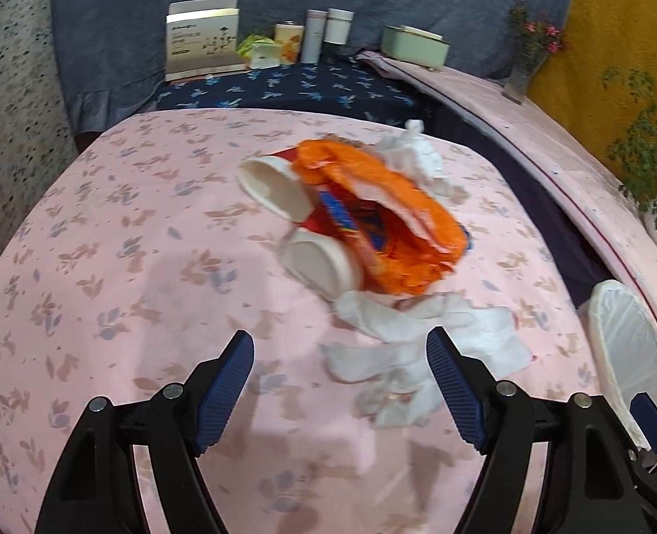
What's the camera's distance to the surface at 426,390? Around 17cm.
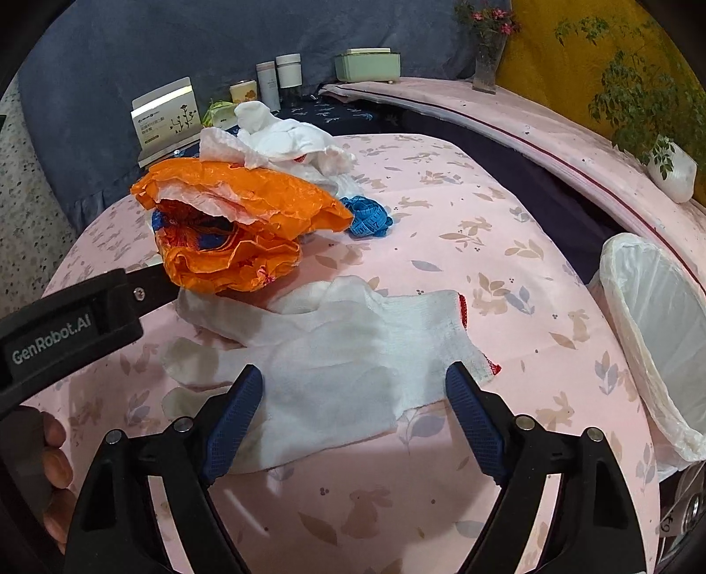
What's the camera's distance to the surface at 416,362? Around 13cm.
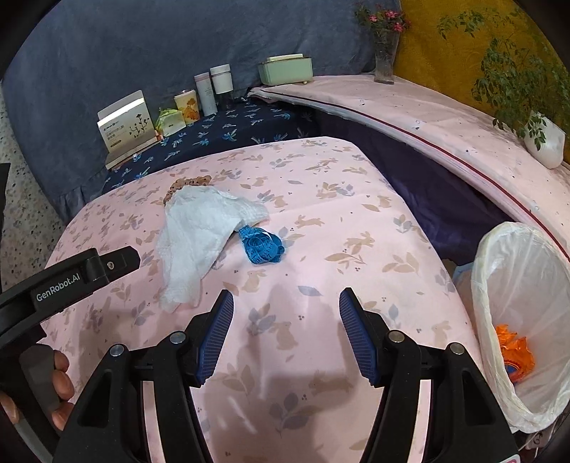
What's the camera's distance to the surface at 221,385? Around 13cm.
